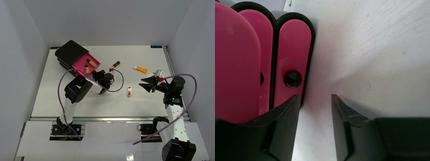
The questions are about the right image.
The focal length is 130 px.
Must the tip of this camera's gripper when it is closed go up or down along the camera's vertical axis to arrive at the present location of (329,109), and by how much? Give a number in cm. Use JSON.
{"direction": "down", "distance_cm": 2.1}

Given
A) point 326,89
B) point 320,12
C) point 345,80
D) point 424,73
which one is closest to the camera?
point 424,73

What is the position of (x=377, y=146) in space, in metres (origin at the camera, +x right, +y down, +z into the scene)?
(0.015, 0.017, 0.034)

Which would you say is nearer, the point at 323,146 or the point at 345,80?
the point at 345,80

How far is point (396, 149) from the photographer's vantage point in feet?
0.095

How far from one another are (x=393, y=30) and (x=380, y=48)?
0.016 m

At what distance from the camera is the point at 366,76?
4.72 inches

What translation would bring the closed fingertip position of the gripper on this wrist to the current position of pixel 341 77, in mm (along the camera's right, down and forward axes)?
(30, -21, 5)

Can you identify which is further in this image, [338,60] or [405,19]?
[338,60]

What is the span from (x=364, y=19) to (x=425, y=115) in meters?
0.094

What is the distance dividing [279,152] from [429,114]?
9.0 centimetres

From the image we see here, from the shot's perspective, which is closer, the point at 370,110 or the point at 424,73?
the point at 424,73

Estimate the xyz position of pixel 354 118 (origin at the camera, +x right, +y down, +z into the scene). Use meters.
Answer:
(0.020, 0.022, 0.079)

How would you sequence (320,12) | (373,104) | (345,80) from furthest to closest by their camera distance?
1. (320,12)
2. (345,80)
3. (373,104)

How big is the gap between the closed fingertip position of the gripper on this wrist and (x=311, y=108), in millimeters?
91

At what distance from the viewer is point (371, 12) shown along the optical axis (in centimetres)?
11.5

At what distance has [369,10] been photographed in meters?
0.117

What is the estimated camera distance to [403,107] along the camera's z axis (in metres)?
0.089

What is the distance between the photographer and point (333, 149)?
168mm

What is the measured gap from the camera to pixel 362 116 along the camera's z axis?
8.4 centimetres

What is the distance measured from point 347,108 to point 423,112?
0.046 metres

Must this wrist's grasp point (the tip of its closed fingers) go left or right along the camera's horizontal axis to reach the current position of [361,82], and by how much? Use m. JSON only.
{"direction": "right", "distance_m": 0.045}

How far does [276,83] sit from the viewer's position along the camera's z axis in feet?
0.755

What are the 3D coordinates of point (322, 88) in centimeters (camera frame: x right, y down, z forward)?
(0.4, 1.0, 19.6)

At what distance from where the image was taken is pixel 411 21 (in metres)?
0.085

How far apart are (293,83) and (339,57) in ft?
0.321

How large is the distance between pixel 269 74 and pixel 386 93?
0.581 feet
